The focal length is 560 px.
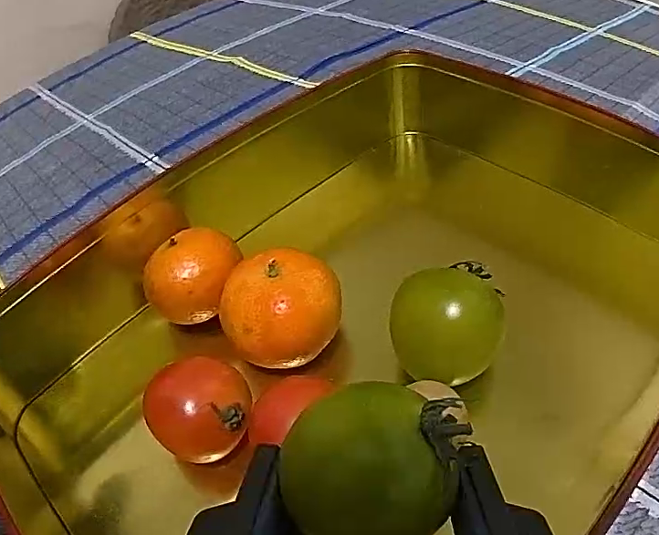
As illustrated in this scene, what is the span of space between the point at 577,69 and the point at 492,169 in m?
0.147

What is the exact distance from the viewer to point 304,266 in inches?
7.05

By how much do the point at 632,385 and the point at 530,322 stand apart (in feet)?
0.141

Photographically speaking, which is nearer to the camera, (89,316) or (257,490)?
(257,490)

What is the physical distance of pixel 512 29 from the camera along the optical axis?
38.8cm

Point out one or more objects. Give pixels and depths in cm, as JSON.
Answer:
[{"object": "gold tin", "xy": [644, 155], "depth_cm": 19.1}]

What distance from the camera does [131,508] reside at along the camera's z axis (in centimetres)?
15.6

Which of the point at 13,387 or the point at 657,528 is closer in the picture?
the point at 657,528

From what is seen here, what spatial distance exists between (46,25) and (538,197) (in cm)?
155.7

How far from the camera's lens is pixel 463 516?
0.091 metres

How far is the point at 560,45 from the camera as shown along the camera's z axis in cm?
36.2

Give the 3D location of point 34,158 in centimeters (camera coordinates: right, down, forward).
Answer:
(-20.1, -7.8, 34.0)

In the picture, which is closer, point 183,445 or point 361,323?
point 183,445

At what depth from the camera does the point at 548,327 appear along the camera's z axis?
18.6 centimetres

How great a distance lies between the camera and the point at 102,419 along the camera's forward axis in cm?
18.1

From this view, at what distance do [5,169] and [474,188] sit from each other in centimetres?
30.6

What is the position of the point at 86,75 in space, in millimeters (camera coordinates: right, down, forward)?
(-211, -169, 434)

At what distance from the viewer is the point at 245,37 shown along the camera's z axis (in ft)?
1.410
